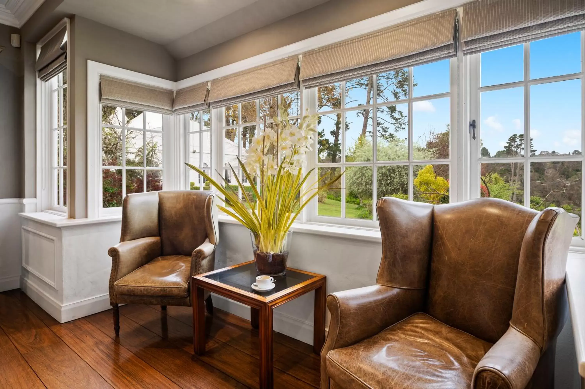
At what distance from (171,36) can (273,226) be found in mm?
2246

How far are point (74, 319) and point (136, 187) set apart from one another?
49.3 inches

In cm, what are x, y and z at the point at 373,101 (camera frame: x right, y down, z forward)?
(54, -62, 219)

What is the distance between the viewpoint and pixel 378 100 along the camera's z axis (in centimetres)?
217

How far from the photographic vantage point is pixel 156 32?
304cm

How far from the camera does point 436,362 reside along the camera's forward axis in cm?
117

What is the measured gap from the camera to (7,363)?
77.3 inches

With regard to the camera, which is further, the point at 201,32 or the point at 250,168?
the point at 201,32

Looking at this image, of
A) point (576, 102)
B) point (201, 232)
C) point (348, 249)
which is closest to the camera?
point (576, 102)

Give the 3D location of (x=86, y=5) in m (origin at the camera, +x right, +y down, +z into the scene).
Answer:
(-1.61, -1.47, 2.57)

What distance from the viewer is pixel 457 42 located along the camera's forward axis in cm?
178

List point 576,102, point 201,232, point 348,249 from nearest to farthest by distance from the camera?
point 576,102 → point 348,249 → point 201,232

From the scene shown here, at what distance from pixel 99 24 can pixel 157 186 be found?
1.52 meters

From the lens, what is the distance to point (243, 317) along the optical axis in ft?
8.69

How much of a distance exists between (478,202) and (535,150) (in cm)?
45

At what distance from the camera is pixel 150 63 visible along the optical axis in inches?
127

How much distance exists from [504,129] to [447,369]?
1.26m

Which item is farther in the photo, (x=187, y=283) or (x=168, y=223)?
(x=168, y=223)

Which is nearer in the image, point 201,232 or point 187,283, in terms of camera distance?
point 187,283

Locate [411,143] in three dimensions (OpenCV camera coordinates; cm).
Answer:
(73, -31, 204)

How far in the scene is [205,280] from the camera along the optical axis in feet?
6.54

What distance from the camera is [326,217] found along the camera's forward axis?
7.89ft

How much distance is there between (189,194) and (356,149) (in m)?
1.46
